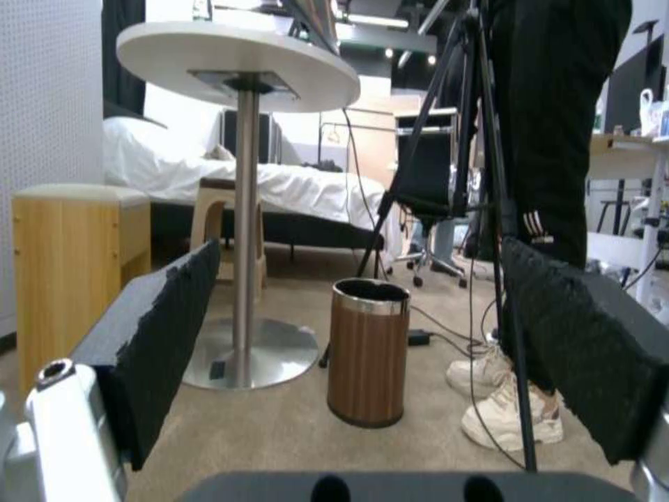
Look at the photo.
Input: Along the viewing direction, how far away is the point at (110,206)?
Output: 3.2 ft.
Input: How much further away from here is the point at (83,56) than the point at (32,54)?
Output: 0.8 ft.
Input: Who's farther from the camera here, the point at (58,35) or the point at (588,74)?
Output: The point at (58,35).
Input: Depth to the point at (46,111), please.
Output: 4.1 ft.
Input: I want to know how far the point at (67,51) is from the camera.
Output: 4.4 ft.
Input: Tell me how far it is between the point at (83,56) and the point at (110,206).
Output: 2.7 ft.
